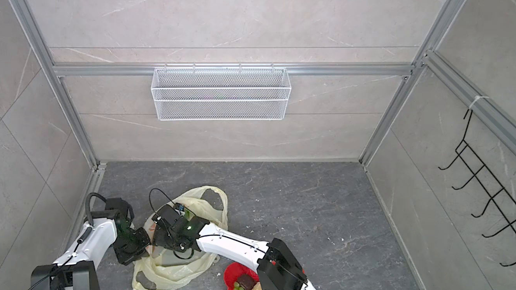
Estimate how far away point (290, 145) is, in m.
1.202
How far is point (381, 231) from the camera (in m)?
1.022
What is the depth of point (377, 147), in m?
1.181
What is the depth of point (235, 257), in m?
0.671
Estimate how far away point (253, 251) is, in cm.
63.5
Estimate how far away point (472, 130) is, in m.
0.771
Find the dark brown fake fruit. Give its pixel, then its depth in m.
(247, 281), 0.840 m
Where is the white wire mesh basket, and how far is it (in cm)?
(175, 98), 95.2 cm
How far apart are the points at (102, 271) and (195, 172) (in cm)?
51.0
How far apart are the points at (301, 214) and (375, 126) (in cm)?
47.2
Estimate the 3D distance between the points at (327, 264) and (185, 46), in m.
0.835
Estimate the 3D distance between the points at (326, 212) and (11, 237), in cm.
102.1
